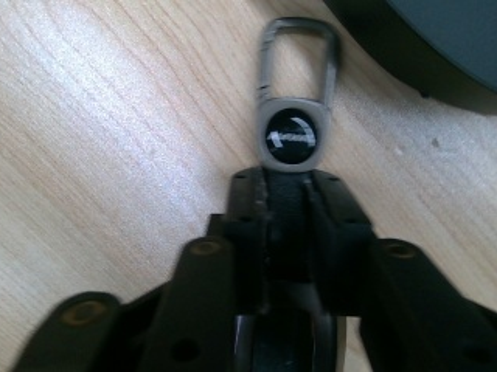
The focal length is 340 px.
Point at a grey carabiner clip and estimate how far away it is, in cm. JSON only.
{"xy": [294, 118], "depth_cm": 8.5}
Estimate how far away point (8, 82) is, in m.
0.10
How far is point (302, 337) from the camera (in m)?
0.08
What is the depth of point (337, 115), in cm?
10.3
